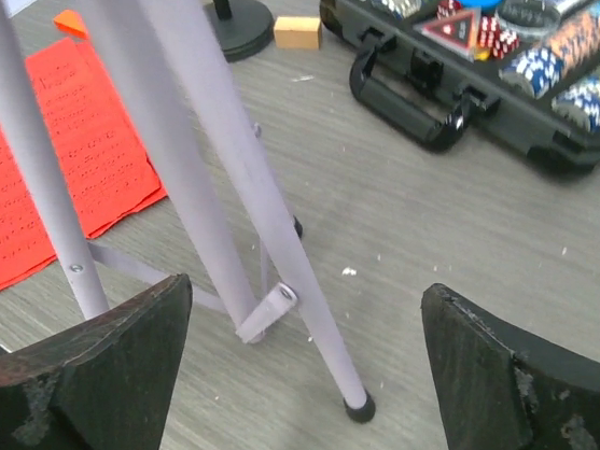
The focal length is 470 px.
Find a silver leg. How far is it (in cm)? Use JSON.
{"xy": [16, 100], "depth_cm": 14.3}
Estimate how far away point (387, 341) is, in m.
0.339
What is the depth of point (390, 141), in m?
0.443
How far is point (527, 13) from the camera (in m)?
0.429
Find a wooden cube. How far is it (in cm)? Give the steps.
Pixel: (298, 30)
Endpoints: (273, 32), (321, 33)
Size in the image = √((321 − 273)² + (33 − 32)²) = 48 px
Real size ≈ 5.4 cm
Depth = focal length × real size ÷ size in the image = 470 × 5.4 ÷ 48 = 52.9 cm
